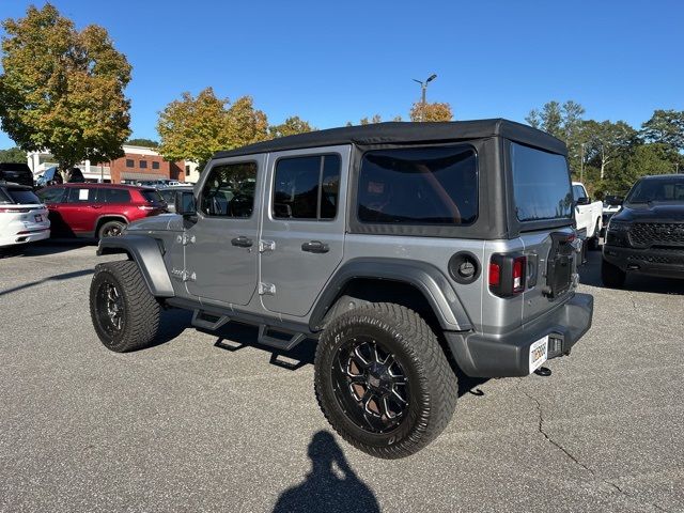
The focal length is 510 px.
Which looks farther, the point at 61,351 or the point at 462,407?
the point at 61,351

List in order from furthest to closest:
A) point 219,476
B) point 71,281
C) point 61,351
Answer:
point 71,281 > point 61,351 > point 219,476

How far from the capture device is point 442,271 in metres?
2.90

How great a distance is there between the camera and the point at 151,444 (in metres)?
3.16

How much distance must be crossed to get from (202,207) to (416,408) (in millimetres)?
2538

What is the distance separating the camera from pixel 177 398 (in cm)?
385

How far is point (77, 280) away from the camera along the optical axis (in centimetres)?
860

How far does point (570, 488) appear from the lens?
107 inches

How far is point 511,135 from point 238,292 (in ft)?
7.52

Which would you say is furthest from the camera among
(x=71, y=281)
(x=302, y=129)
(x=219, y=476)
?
(x=302, y=129)

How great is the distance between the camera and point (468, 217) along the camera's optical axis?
2.88 m

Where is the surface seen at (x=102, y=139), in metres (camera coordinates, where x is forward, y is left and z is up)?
(25.33, 11.83, 5.77)

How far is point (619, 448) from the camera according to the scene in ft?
10.2

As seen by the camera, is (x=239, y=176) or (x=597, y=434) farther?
(x=239, y=176)

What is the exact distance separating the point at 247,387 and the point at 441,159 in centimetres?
234

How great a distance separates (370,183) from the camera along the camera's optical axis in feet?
10.8

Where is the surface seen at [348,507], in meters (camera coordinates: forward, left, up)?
(2.57, -0.03, -1.25)

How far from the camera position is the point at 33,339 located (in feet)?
17.5

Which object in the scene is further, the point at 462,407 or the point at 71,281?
the point at 71,281

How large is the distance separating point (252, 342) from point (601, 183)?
79359 millimetres

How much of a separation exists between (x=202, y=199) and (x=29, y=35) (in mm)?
25061

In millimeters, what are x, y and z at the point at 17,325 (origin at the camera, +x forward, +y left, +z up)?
(5875, 3711, -789)

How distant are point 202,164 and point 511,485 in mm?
37944
